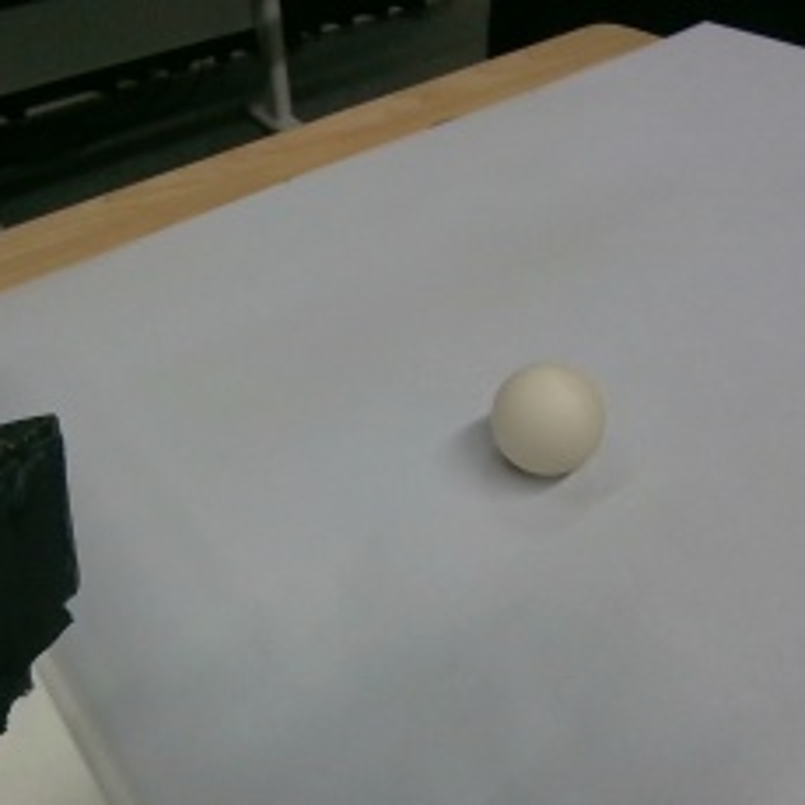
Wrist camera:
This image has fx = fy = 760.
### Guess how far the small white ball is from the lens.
about 258 mm

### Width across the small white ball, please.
about 38 mm

